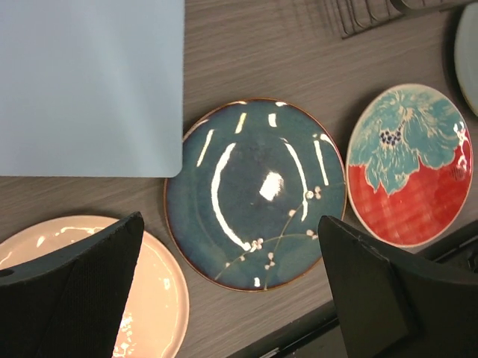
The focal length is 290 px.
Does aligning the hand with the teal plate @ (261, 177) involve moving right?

yes

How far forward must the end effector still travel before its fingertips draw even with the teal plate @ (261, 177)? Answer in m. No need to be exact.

Approx. 0.14 meters.

